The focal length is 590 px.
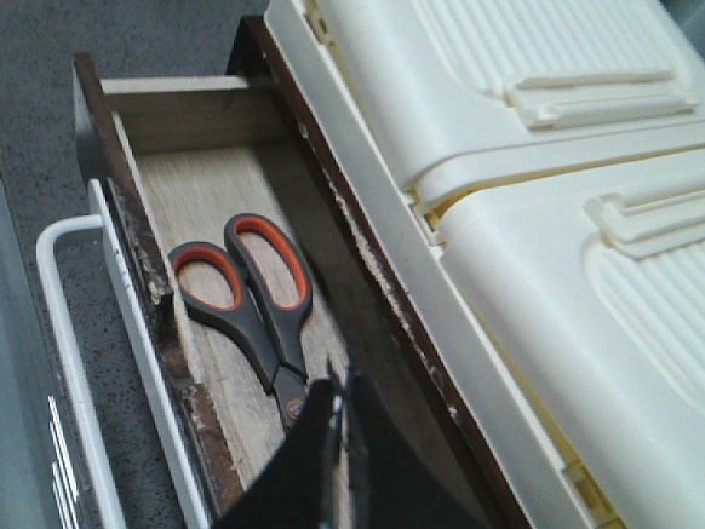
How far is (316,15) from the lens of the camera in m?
0.284

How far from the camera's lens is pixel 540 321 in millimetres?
204

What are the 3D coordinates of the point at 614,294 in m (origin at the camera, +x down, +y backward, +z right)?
(0.011, -0.214, 0.093)

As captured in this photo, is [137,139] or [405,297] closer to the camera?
[405,297]

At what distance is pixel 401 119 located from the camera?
0.791ft

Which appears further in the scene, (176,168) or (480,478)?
(176,168)

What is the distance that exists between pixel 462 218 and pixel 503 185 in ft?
0.094

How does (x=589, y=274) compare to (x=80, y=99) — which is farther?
(x=80, y=99)

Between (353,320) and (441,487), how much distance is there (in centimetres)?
22.3

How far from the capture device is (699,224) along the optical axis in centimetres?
25.7

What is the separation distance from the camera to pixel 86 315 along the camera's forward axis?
41.7 centimetres

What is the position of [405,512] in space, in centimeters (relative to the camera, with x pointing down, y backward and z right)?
(2.9, -7.0, 0.6)

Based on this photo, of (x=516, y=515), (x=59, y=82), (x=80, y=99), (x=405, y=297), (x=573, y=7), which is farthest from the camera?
(x=59, y=82)

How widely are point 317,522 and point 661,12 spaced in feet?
1.324

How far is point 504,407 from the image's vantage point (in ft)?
0.699

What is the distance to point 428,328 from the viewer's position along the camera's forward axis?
0.790ft

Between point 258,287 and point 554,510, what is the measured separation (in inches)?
7.04

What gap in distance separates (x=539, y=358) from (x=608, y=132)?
0.135m

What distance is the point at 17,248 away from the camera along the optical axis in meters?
0.431

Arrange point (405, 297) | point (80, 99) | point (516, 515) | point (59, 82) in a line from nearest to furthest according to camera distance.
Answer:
1. point (516, 515)
2. point (405, 297)
3. point (80, 99)
4. point (59, 82)

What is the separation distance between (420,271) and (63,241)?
0.162 m

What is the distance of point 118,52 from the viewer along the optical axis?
56.4 centimetres

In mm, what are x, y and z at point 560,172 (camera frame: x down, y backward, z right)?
(-39, -255, 88)
